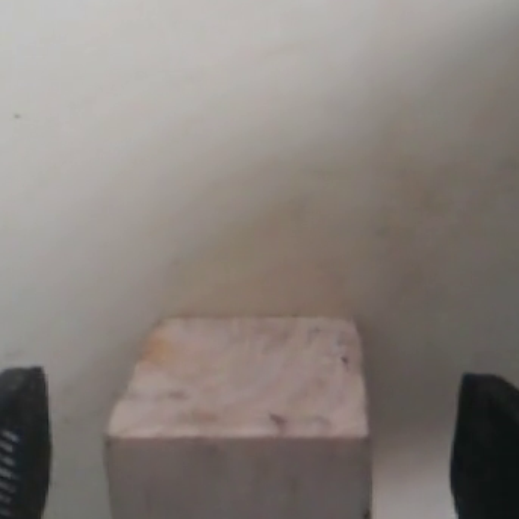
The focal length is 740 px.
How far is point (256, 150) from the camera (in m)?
0.13
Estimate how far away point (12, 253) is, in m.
0.15
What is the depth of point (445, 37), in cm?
12.5
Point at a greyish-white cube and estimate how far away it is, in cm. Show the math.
Position in the image: (241, 491)
Opposite edges: (108, 470), (369, 470)
Span in pixels = 369 - 108 = 261 px
Real span ≈ 3.8 cm
Distance from the camera = focal length × real span / span in pixels = 740 × 3.8 / 261 = 10.8 cm
